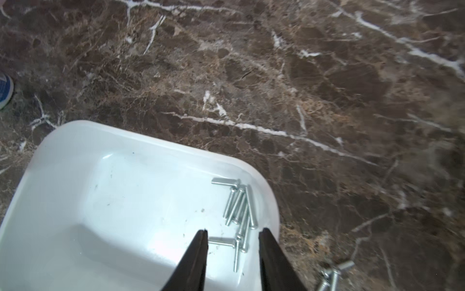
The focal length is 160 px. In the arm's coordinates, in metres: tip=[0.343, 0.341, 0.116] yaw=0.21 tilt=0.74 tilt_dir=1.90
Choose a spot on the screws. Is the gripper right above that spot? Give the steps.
Screws: pixel (239, 209)
Spot straight below the gripper: (240, 217)
Gap right in the image ≈ -0.001 m
Gap up in the image ≈ 0.007 m
Image right, in the arm's axes = (cos(yaw), sin(yaw)) = (cos(0.21), sin(0.21)) = (0.978, 0.208)
Image up, in the arm's axes = (-sin(yaw), cos(yaw)) = (-0.208, 0.978)
Move = gap right × image right + gap up × image up = -0.001 × (0.978, 0.208) + 0.007 × (-0.208, 0.978) = (-0.002, 0.007) m
Target = tip + move = (0.343, 0.341) + (-0.002, 0.007) = (0.341, 0.348) m
Distance to move = √((-0.002)² + 0.007²) = 0.007 m
Lined up (within 0.02 m)? 0.007 < 0.02, so yes
